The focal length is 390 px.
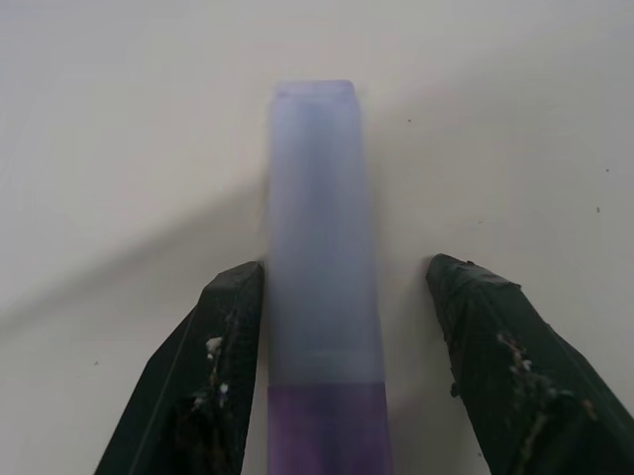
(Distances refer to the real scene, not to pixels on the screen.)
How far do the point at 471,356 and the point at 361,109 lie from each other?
7.8cm

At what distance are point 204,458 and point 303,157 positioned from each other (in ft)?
0.246

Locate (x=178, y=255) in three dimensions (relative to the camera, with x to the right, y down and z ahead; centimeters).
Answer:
(-3.9, 0.4, 11.0)

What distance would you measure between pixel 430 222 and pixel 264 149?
0.052 meters

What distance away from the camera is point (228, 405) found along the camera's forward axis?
6.5cm

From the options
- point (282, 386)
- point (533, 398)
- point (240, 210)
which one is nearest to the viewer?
point (533, 398)

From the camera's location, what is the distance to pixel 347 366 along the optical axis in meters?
0.087

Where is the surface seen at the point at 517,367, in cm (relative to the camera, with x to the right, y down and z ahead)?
(3.2, 2.1, 6.3)

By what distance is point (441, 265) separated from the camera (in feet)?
0.322

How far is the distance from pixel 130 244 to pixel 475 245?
9.8cm

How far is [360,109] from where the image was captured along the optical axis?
0.389 feet

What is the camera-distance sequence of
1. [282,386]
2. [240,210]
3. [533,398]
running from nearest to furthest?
1. [533,398]
2. [282,386]
3. [240,210]

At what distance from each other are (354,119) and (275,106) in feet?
0.079

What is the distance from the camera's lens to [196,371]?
62 millimetres

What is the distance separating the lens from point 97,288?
0.363ft

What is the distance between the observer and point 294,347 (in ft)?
0.292

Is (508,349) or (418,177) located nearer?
(508,349)

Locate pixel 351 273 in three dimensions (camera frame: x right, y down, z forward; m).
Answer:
(0.009, 0.008, 0.097)

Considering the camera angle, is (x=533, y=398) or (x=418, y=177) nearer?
(x=533, y=398)

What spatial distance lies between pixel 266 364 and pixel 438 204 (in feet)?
0.207

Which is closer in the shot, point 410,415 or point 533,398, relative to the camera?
point 533,398

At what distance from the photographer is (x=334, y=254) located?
97 millimetres

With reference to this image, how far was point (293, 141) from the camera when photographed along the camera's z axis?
0.362ft
